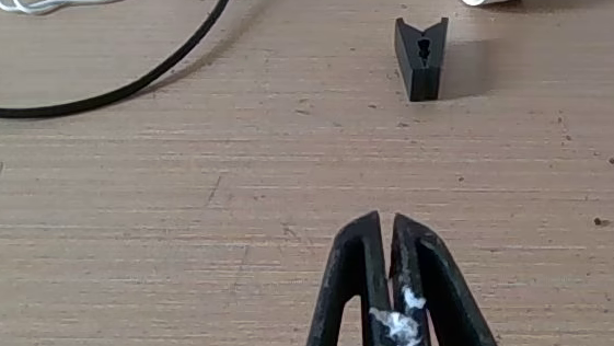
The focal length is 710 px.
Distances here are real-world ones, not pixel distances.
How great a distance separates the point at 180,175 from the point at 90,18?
0.179 meters

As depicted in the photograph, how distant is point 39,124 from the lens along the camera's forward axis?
1.335 ft

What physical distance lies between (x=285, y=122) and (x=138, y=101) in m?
0.088

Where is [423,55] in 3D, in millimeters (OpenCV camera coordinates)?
(67, -67, 423)

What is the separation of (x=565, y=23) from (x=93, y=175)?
30.5cm

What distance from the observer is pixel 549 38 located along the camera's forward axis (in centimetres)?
45.3

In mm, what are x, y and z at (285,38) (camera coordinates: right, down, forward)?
(-13, -83, 464)

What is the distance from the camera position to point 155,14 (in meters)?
0.495

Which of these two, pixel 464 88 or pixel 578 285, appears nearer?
pixel 578 285

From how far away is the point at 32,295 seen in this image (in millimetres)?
316

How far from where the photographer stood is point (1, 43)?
0.477 meters

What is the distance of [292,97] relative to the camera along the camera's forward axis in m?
0.416

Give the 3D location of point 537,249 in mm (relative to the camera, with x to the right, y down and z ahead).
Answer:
(107, 35, 325)

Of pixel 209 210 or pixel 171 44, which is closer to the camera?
pixel 209 210

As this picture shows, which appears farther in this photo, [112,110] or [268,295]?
[112,110]

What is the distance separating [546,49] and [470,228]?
6.43 inches

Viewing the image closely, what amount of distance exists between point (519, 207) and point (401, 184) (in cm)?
5.9

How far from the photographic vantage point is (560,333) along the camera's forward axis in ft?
0.949

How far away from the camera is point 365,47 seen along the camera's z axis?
1.483 ft

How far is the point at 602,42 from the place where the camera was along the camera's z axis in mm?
449

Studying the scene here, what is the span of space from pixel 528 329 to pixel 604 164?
11.8 centimetres
